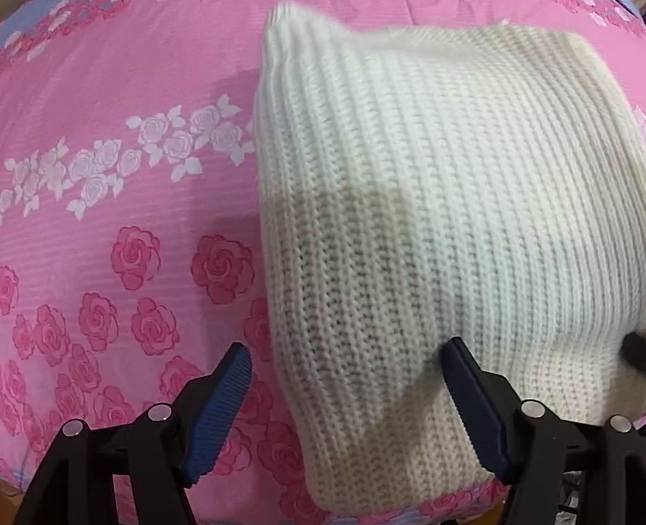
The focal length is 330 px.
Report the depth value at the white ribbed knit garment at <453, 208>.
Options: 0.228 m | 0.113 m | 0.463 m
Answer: 0.113 m
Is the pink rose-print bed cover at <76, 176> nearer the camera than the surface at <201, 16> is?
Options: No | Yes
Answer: Yes
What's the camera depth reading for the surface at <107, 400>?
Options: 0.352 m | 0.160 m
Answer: 0.160 m
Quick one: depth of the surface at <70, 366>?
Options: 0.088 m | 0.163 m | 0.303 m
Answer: 0.163 m
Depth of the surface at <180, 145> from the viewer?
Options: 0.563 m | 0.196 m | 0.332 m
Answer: 0.196 m
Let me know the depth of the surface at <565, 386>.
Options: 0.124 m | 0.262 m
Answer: 0.124 m
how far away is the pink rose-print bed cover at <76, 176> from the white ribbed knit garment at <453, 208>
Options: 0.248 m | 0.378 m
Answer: 0.248 m
